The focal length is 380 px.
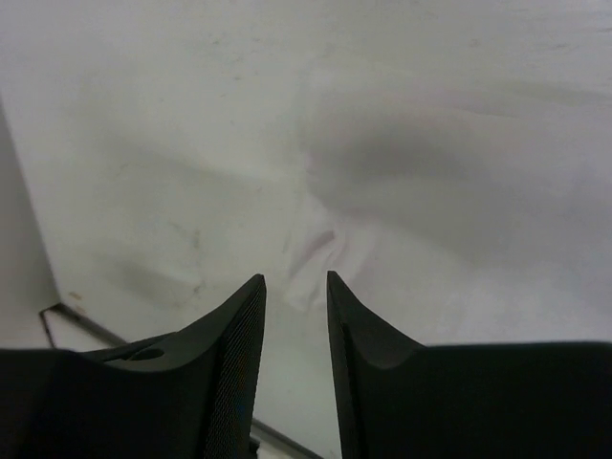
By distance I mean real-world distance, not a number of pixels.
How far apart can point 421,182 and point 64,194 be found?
372 millimetres

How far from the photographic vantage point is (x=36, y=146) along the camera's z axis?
38.5 centimetres

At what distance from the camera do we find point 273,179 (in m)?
0.23

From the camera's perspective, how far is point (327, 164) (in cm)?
20.5

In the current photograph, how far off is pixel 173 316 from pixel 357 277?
20.8 cm

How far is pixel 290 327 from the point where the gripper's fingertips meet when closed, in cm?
12.7

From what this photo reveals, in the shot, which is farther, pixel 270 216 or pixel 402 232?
pixel 270 216

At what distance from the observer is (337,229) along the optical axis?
0.22 meters

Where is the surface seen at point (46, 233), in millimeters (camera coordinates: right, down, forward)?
(-315, 1, 448)

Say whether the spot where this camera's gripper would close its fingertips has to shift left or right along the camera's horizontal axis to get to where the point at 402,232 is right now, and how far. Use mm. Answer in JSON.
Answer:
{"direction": "right", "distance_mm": 54}

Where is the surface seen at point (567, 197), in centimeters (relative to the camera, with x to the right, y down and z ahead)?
(10.5, -1.4, 15.0)

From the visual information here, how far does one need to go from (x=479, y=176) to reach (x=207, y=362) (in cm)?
14.4

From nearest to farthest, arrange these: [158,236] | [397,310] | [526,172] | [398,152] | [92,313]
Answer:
1. [526,172]
2. [398,152]
3. [397,310]
4. [158,236]
5. [92,313]

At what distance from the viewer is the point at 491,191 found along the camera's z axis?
0.17 m

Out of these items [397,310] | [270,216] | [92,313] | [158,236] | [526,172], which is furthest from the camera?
[92,313]

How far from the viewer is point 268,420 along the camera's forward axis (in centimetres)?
32.3

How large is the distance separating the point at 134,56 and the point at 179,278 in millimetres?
174

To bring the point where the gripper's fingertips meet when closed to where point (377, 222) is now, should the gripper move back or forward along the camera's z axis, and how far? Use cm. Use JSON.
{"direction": "forward", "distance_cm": 5.2}

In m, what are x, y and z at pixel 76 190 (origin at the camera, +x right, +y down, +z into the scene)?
(-0.229, -0.042, 0.370)

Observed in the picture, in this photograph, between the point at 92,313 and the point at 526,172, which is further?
the point at 92,313

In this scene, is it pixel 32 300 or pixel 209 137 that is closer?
pixel 209 137

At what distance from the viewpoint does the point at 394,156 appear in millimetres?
184

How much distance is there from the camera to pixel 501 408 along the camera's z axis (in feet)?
0.10

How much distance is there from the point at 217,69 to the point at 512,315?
0.688 feet

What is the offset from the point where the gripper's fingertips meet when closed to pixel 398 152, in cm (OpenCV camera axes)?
(4.9, -5.8, 3.3)

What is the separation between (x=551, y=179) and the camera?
151 mm

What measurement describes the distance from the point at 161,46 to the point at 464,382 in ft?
0.90
